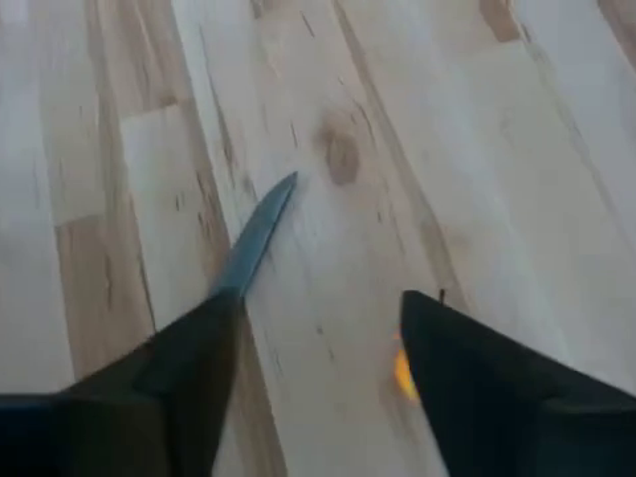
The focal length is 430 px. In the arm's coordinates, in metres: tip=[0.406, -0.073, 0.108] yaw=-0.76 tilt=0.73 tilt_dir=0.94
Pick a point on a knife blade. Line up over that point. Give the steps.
Knife blade: pixel (255, 239)
Spot straight below the gripper: (332, 360)
Gap right in the picture ≈ -0.035 m
Gap up in the picture ≈ 0.057 m
Picture right, in the arm's axes = (cos(yaw), sin(yaw)) = (cos(-0.76), sin(-0.76)) = (0.725, -0.689)
Picture up, in the arm's axes = (-sin(yaw), cos(yaw)) = (0.689, 0.725)
Move = gap right · picture right + gap up · picture up = -0.035 · (0.725, -0.689) + 0.057 · (0.689, 0.725) = (0.014, 0.065) m
Target = tip + move = (0.406, -0.073) + (0.014, 0.065) = (0.420, -0.008) m
Length of the move = √(0.014² + 0.065²) = 0.066 m
Lined up before moving (within 0.02 m)? 0.066 ≥ 0.02, so no
